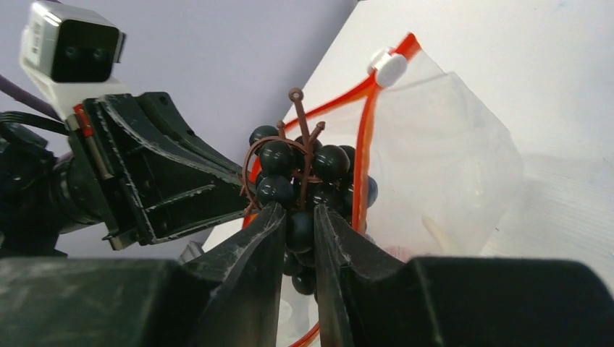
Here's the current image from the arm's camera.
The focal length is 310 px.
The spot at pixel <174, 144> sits 204 millimeters from the camera.
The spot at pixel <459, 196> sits 380 millimeters from the camera.
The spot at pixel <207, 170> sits 194 millimeters from the camera.
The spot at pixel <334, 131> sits 588 millimeters from the camera.
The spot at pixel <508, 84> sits 408 millimeters from the camera.
